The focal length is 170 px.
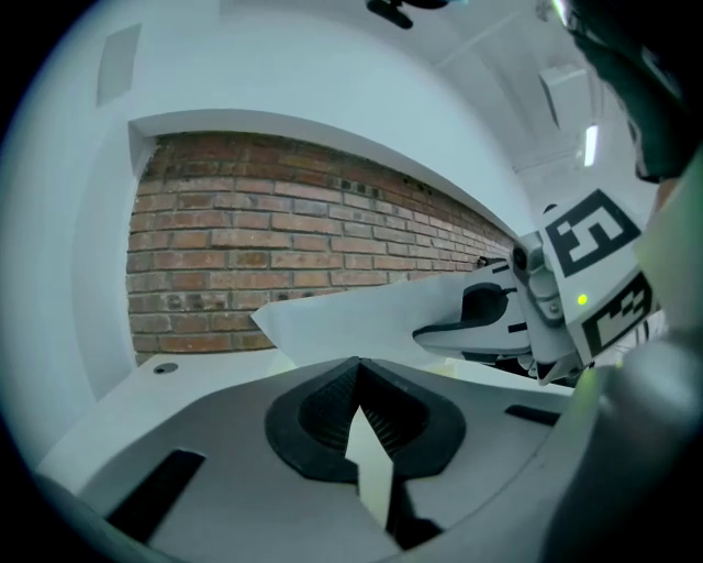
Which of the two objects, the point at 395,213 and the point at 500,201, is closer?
the point at 395,213

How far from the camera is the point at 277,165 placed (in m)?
0.456

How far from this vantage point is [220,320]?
0.388m

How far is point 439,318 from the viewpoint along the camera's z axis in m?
0.143

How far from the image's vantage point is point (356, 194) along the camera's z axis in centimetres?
59.1

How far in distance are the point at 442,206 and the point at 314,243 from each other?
780 millimetres

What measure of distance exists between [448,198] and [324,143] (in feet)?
2.653

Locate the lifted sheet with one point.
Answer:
[361,312]

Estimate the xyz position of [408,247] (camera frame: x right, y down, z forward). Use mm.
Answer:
(243, -144, 710)

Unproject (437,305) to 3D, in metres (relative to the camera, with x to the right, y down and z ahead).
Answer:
(0.076, 0.023, 0.140)

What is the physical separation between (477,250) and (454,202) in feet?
1.347

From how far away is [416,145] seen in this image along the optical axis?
557 millimetres

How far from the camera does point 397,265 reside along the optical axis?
67.9cm

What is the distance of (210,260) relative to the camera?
37.8 centimetres

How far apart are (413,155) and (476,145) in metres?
1.045

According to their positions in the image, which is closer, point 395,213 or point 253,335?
point 253,335

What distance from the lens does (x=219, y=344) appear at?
0.382 meters

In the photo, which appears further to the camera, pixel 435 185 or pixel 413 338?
pixel 435 185
